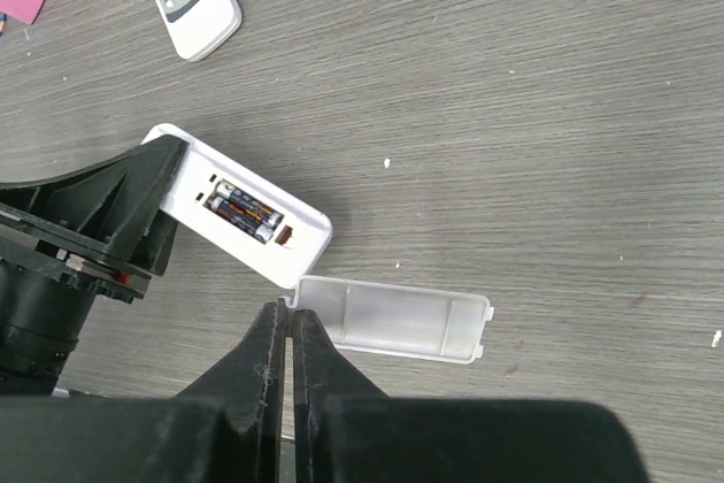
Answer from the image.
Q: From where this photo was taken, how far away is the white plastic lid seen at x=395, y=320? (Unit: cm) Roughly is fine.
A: 15 cm
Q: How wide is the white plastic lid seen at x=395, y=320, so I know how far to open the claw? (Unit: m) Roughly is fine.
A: 0.02 m
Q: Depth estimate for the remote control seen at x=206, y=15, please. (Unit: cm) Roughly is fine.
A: 33 cm
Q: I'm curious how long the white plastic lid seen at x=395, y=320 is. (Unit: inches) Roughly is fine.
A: 2 in
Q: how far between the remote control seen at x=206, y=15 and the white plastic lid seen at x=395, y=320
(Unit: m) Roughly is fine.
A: 0.28 m
